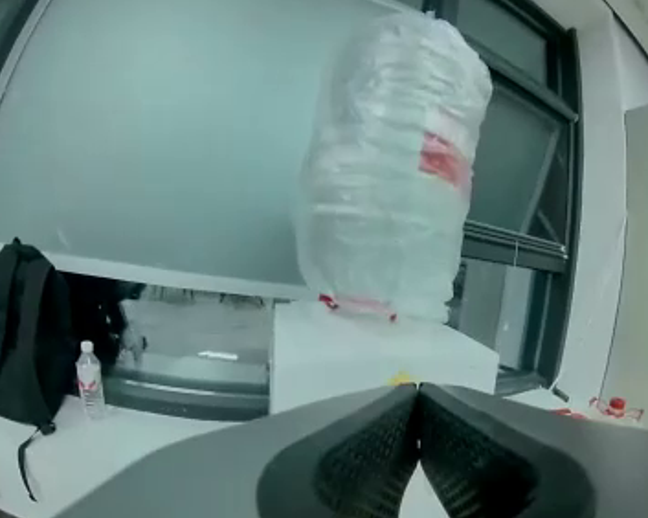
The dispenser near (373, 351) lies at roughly 30.3 centimetres from the camera.
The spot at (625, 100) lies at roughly 70.0 centimetres from the camera.
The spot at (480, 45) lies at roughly 85.6 centimetres from the camera.
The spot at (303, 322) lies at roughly 38.7 centimetres from the camera.
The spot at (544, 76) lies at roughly 107.5 centimetres from the camera.
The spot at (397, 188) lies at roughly 31.5 centimetres from the camera.
